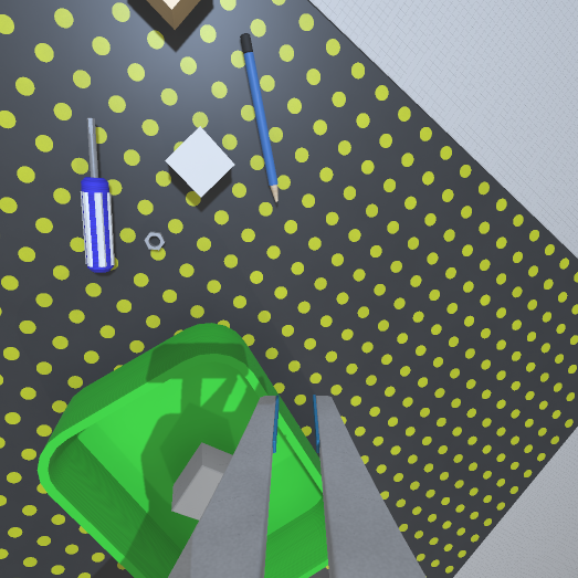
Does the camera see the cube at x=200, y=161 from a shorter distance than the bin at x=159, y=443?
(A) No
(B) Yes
(B) Yes
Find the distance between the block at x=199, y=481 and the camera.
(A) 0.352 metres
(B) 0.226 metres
(A) 0.352 metres
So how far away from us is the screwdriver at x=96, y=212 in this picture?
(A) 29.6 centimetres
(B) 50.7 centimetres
(A) 29.6 centimetres
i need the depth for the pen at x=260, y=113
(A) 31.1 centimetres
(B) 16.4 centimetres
(A) 31.1 centimetres
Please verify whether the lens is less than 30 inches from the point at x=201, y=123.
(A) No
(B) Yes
(B) Yes
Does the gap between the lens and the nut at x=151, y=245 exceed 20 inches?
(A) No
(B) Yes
(A) No
